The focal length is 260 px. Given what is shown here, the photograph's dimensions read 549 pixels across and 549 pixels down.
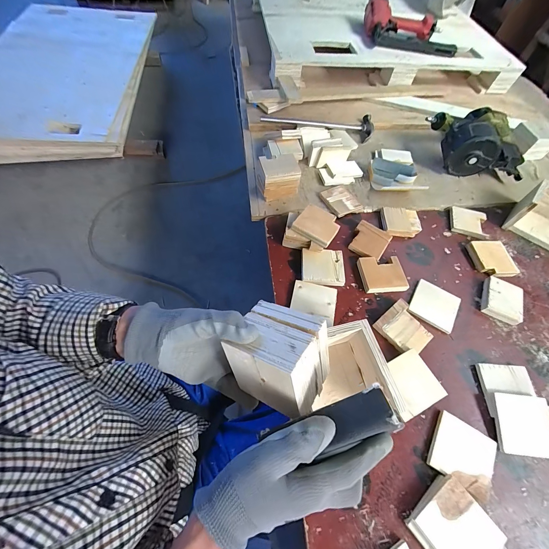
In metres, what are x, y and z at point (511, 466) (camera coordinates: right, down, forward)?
(0.378, 0.306, 0.410)

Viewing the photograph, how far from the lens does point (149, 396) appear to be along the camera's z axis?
38.1cm

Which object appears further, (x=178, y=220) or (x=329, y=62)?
(x=178, y=220)

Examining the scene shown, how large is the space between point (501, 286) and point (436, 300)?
147mm

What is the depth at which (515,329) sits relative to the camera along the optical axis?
20.75 inches

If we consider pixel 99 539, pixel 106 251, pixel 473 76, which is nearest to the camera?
pixel 99 539

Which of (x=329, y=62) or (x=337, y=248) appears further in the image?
(x=329, y=62)

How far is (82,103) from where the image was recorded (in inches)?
48.66

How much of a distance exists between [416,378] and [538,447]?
20.6 cm

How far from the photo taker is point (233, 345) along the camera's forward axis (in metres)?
0.273

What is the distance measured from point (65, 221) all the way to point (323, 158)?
1256 mm

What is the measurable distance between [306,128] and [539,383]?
0.804 meters

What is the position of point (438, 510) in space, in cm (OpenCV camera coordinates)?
(23.4, 33.6, 36.6)

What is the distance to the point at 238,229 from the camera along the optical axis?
1423 mm

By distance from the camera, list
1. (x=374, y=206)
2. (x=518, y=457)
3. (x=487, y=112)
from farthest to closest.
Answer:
(x=487, y=112) > (x=374, y=206) > (x=518, y=457)

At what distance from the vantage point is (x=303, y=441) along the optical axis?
226mm

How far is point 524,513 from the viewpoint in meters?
0.382

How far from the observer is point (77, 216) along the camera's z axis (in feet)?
4.015

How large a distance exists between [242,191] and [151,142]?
1.809 ft

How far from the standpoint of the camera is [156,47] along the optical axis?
1678 millimetres

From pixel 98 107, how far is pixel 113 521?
1.580 metres

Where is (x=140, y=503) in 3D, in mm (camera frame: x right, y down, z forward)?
(-123, 211, 236)

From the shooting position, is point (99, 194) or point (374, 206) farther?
point (99, 194)
